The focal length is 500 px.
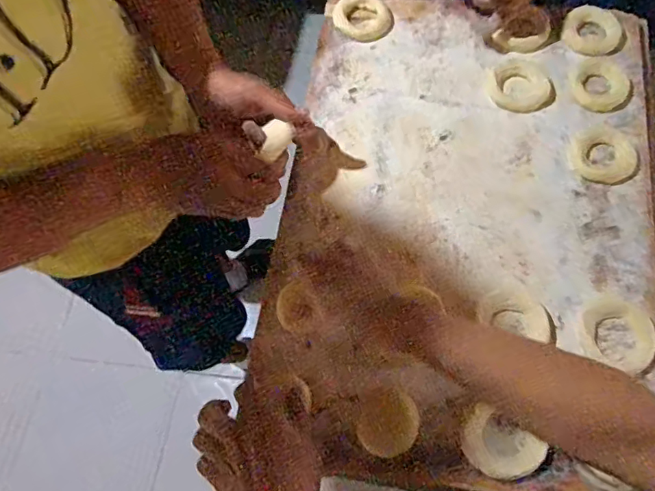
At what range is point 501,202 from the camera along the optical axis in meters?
0.563

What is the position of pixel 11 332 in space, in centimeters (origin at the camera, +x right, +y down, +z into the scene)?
(-90.7, 25.3, 160.3)

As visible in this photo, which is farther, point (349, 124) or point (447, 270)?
point (349, 124)

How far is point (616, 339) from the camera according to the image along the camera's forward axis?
48.9 centimetres

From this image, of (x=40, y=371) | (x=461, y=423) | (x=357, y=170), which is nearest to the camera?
(x=461, y=423)

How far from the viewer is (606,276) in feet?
1.690

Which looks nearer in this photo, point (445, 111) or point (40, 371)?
point (445, 111)

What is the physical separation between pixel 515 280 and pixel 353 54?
1.208 feet

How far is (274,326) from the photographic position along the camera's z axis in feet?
1.770

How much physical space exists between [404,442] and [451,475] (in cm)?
5.5

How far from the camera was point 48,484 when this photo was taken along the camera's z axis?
1540 millimetres

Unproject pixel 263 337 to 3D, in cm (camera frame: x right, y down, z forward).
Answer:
(-6.3, 9.6, 53.4)

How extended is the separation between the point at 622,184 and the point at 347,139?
33.5 cm

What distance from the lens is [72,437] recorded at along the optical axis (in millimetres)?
1589

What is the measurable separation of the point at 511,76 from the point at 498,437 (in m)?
0.438

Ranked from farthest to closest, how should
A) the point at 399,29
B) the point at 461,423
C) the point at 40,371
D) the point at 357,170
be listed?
the point at 40,371, the point at 399,29, the point at 357,170, the point at 461,423

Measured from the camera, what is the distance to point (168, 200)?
25.02 inches

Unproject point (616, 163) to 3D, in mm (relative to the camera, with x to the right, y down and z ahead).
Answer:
(346, -99, 555)

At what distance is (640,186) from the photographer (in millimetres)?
545

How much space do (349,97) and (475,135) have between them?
0.169 meters

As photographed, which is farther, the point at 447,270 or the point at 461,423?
the point at 447,270

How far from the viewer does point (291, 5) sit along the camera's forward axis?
6.114 ft

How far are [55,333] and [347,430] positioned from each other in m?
1.392
